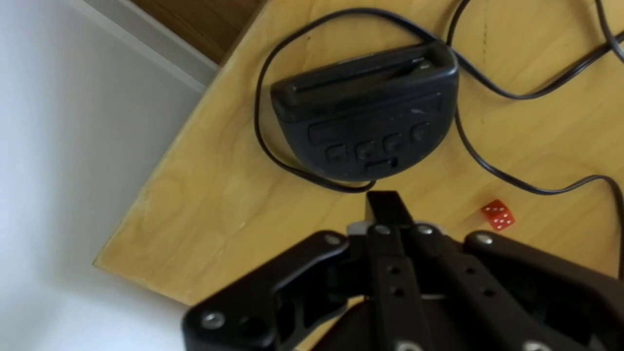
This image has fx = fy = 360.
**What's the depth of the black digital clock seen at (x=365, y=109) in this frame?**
0.181 m.

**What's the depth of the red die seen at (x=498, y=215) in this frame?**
0.258 m.

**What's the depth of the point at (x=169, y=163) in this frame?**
0.229 m.

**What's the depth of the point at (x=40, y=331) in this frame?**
0.268 m.

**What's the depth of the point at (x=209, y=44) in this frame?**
0.925 m.

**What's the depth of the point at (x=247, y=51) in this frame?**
0.200 m.

